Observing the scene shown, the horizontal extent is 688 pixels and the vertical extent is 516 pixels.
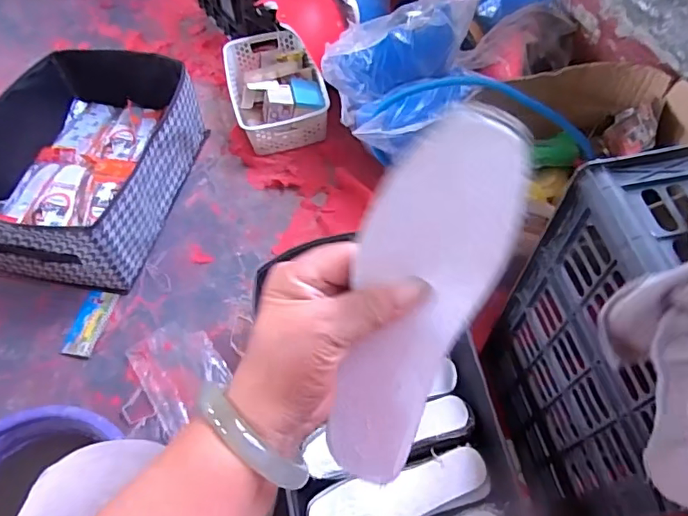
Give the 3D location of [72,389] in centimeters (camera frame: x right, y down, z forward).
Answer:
(-45.2, 21.8, 85.5)

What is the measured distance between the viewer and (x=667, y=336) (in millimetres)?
272

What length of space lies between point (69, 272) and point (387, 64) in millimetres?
666

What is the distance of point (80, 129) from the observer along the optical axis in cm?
107.8

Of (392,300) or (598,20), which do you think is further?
(598,20)

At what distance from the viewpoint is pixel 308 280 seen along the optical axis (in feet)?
0.898

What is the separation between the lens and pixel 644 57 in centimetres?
90.1

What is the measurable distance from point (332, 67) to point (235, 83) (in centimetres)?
39.4

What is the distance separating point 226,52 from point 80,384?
772 millimetres

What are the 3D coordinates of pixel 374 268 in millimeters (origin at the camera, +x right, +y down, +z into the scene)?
(16, 6, 267)

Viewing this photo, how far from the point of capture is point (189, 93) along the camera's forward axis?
1004mm

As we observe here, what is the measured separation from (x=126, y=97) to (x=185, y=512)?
107.7cm

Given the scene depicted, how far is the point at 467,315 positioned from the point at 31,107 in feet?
3.501

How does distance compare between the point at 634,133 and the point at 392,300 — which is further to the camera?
the point at 634,133

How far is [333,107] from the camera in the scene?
1.033m

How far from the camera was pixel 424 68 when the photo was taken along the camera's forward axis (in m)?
0.890

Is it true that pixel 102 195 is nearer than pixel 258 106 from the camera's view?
Yes

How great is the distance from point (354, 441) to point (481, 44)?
876 mm

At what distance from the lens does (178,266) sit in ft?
3.285

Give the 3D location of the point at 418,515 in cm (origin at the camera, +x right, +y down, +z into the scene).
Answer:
(9.1, 31.3, 62.5)

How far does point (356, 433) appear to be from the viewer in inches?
12.07

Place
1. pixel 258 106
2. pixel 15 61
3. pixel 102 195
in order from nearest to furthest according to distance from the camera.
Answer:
pixel 102 195, pixel 258 106, pixel 15 61

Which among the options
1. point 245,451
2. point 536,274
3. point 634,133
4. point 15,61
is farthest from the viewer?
point 15,61
